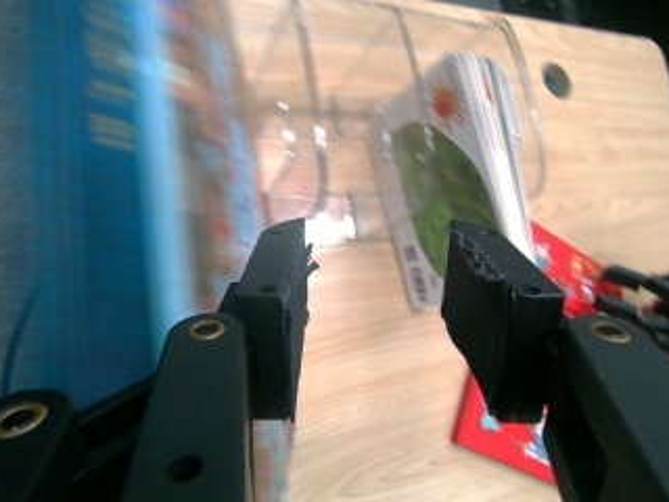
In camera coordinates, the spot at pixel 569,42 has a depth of 23.8 inches.
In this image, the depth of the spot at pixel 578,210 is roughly 21.4 inches.
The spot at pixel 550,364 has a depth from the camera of 3.0 inches.
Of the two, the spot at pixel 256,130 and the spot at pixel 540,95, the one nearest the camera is the spot at pixel 256,130.
